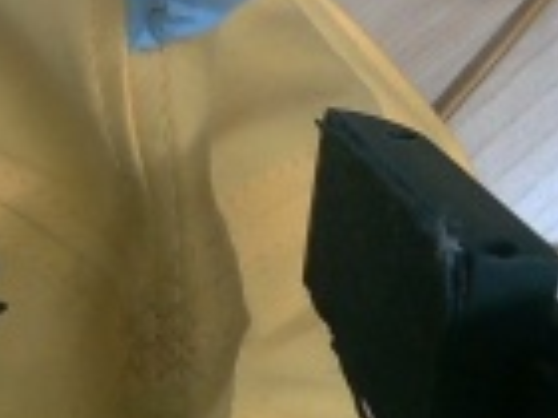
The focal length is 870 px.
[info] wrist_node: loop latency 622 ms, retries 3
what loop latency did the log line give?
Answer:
the loop latency was 622 ms.
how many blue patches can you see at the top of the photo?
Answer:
there's one blue patch at the top.
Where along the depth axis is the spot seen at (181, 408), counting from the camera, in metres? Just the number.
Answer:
0.116
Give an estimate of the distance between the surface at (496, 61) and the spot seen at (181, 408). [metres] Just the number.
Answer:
0.181
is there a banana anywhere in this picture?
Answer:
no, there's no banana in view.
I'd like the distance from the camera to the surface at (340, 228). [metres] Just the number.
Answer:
0.104
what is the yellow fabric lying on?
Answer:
it looks like it's on a pale, wood-look surface.
